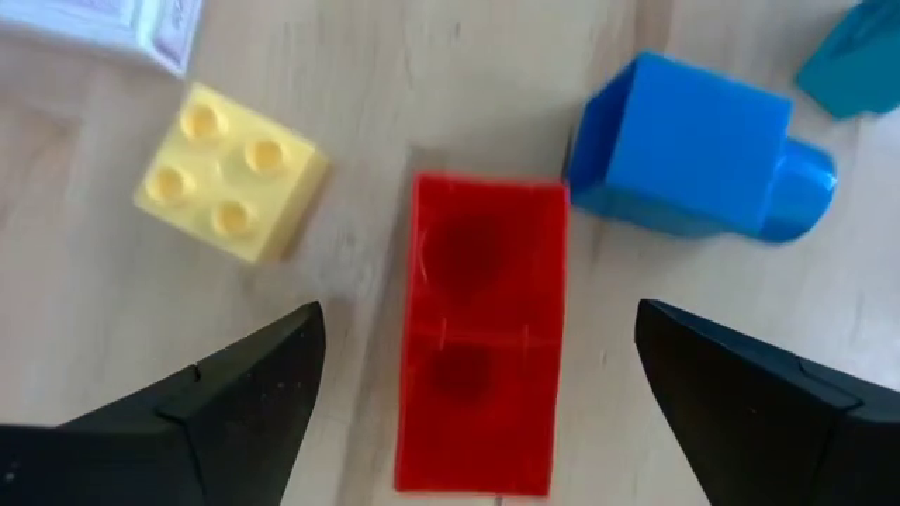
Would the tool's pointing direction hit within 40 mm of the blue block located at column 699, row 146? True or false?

False.

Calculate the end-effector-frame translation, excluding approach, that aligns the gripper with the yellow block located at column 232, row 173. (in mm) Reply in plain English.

The sideways and vertical offset from the gripper's axis to the yellow block located at column 232, row 173 is 60 mm left and 35 mm up.

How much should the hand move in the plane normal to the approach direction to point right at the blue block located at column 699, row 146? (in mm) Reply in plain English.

To center the blue block located at column 699, row 146 on the tool axis, the gripper moves 45 mm right and 42 mm up.

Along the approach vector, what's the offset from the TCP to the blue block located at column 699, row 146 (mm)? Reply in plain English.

Moving straight along its axis, the tool tip reaches the level of the blue block located at column 699, row 146 after 7 mm.

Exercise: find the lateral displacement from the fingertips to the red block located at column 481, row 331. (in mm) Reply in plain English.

The sideways correction needed to align the end effector with the red block located at column 481, row 331 is 4 mm left.

